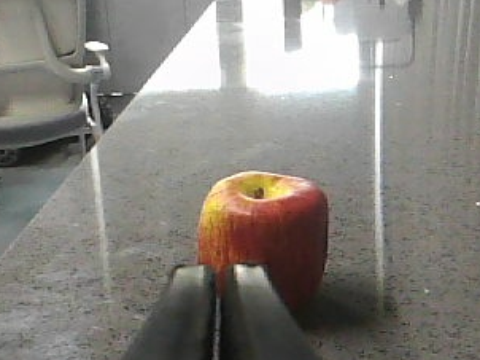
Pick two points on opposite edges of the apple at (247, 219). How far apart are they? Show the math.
Real size ≈ 6.7 cm
Edge pixels: (205, 197), (327, 260)
Apparent size = √((327 - 205)² + (260 - 197)²) = 137 px
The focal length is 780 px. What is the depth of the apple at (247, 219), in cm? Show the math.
Depth = focal length · real size / apparent size = 780 · 6.7 / 137 = 38.1 cm
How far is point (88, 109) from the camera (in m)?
2.562
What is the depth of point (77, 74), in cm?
237.2
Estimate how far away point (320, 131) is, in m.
0.713
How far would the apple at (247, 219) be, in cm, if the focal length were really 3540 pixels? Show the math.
Depth = focal length · real size / apparent size = 3540 · 6.7 / 137 = 173.1 cm
